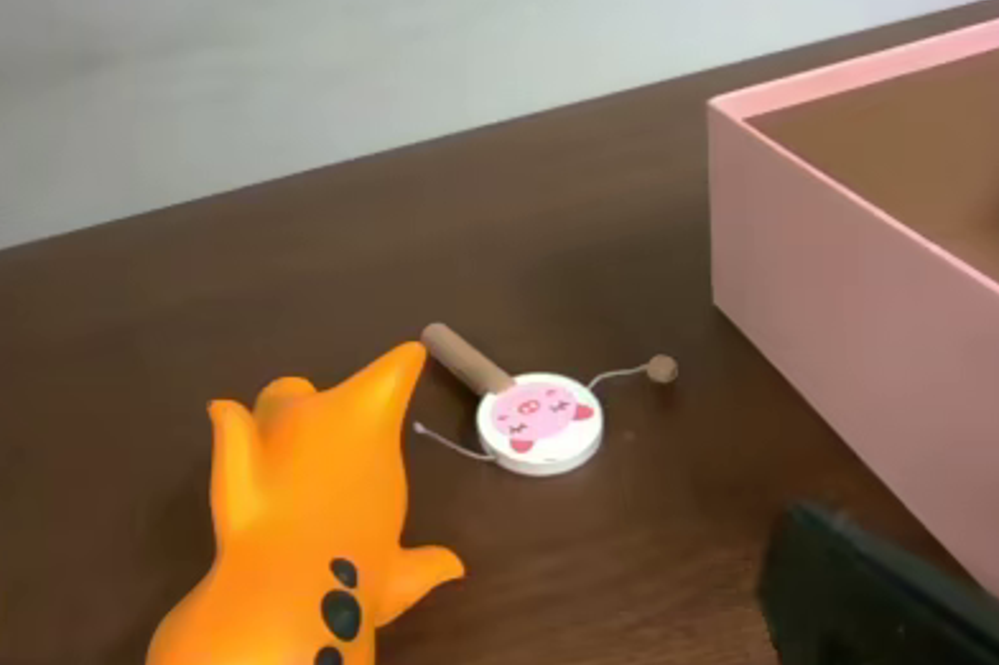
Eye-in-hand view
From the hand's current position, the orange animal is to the left.
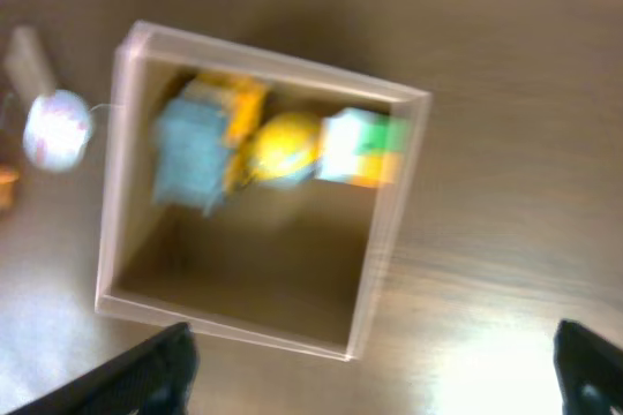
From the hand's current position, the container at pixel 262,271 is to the left.
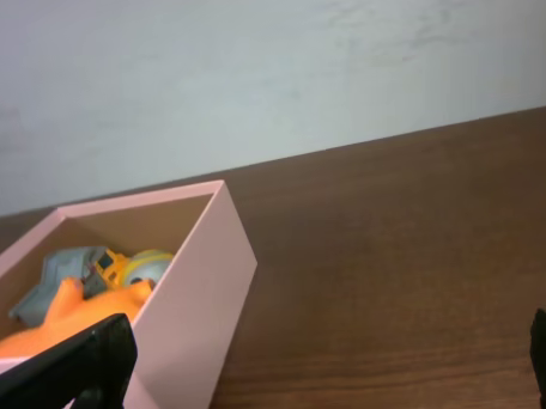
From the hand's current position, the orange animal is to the left.
